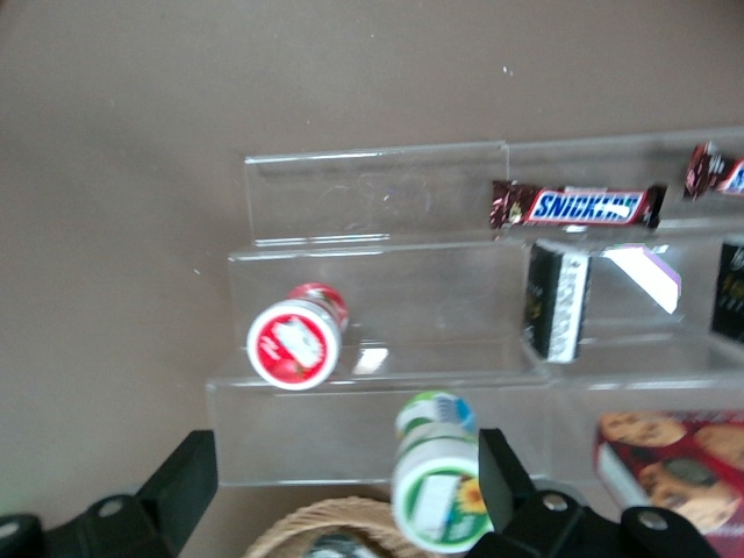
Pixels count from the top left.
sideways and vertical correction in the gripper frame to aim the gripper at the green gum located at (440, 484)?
right 0.040 metres, down 0.053 metres
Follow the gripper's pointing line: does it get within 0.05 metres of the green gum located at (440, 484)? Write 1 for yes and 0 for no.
0
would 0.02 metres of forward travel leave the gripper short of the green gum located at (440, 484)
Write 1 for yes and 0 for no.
1
